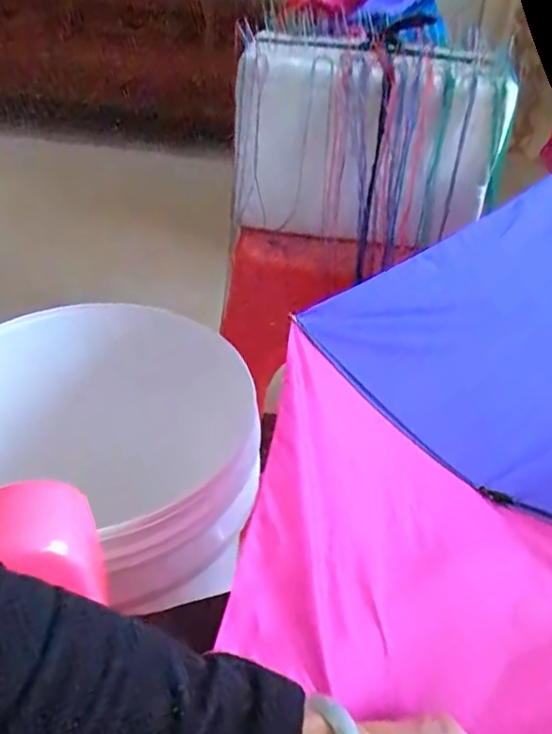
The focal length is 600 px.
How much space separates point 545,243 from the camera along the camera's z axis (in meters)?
0.52

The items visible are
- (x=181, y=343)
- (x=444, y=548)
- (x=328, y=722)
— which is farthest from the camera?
(x=181, y=343)

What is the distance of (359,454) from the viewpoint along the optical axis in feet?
1.40

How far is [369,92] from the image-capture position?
22.12 inches

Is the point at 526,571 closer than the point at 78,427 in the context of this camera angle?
Yes

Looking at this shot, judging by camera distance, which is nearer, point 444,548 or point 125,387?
point 444,548

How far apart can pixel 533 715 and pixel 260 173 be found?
0.51 meters

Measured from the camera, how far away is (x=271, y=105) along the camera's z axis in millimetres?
566

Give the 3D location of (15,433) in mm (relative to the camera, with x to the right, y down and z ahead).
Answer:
(-301, 77, 689)

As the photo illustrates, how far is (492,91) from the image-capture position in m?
0.56

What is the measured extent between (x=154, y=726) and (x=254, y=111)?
50.0 cm

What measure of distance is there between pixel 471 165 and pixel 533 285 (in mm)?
155

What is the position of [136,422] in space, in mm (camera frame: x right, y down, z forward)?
(-176, 70, 753)

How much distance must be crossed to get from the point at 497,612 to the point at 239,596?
0.18 m

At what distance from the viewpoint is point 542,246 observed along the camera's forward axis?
0.52 meters

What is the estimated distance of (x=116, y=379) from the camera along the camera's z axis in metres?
0.71

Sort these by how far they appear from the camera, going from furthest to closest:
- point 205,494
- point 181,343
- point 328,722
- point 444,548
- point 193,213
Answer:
point 193,213 → point 181,343 → point 205,494 → point 444,548 → point 328,722

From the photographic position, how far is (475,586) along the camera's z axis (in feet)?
1.33

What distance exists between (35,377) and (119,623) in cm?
42.4

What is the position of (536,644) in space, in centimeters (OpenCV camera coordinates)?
(16.9, 18.0, 38.8)

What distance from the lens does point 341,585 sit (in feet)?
1.24

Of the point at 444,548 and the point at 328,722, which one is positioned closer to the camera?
the point at 328,722

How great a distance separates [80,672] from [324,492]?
0.589ft
